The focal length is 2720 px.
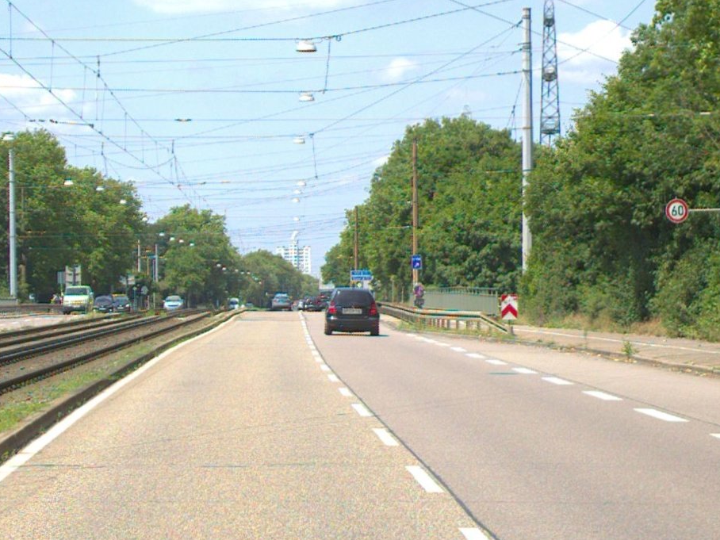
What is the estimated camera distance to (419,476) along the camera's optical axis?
70.2 ft

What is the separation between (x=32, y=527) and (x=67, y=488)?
300 centimetres

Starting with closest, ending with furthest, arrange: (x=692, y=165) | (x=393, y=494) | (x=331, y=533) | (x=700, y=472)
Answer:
(x=331, y=533), (x=393, y=494), (x=700, y=472), (x=692, y=165)

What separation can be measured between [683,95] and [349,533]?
58.9 meters

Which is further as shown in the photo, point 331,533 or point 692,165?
point 692,165

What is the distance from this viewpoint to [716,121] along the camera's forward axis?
76.0 m

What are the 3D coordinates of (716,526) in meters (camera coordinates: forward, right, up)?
(17.43, 2.28, -1.63)

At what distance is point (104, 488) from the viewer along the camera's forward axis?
786 inches

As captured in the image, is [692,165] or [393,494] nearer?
[393,494]

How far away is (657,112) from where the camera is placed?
73.9 metres

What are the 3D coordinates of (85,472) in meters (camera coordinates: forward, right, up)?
(21.79, -2.21, -1.62)

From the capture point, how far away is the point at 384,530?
16.7m

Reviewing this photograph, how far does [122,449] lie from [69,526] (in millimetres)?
7723

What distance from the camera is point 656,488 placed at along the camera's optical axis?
20429 mm

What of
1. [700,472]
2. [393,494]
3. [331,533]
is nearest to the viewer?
[331,533]

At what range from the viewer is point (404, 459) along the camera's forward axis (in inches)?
923

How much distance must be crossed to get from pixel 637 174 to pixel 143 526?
208 ft

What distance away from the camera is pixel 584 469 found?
22.5 m

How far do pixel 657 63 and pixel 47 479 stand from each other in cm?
6008

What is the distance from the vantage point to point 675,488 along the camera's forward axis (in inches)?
808

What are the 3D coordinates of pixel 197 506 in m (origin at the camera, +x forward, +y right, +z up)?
(18.44, -1.10, -1.60)

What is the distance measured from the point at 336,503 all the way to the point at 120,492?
182 cm
